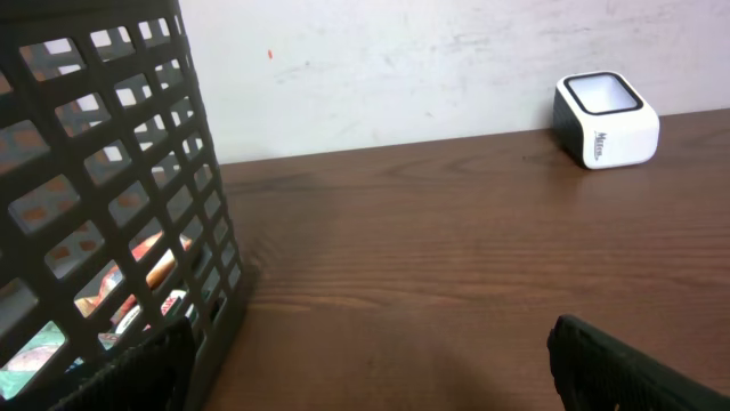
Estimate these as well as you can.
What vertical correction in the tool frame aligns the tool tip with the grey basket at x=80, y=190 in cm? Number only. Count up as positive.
1
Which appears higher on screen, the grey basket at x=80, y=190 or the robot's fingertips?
the grey basket at x=80, y=190
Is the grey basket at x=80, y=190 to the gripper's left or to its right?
left
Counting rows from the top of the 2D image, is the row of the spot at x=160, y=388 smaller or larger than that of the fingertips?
larger
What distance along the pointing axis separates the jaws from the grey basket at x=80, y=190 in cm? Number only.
7
